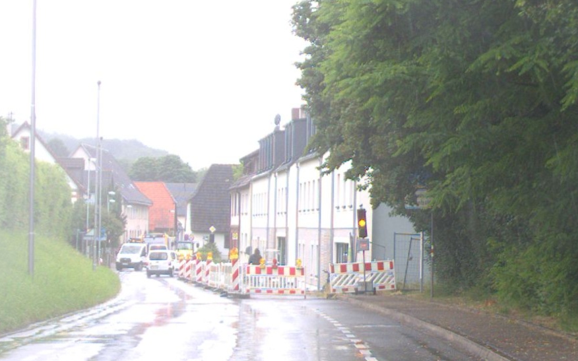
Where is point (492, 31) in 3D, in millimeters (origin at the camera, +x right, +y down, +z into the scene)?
(2819, -2051, 31315)

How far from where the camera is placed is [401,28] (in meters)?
28.9

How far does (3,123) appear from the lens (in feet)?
234

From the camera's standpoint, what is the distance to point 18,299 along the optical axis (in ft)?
126

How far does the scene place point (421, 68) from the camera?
109 feet

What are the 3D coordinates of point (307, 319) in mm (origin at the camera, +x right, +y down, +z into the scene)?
(618, 4529, 73836)

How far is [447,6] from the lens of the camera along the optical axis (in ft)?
94.8

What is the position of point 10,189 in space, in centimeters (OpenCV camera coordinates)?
(-903, 29, 7375)

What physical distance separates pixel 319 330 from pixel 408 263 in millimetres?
3612

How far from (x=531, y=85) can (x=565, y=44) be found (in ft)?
19.4

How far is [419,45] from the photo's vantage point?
1183 inches

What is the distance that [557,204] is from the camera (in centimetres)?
3785

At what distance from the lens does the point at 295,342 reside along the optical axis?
7383 centimetres

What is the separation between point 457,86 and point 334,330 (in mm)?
38510

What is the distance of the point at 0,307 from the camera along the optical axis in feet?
119
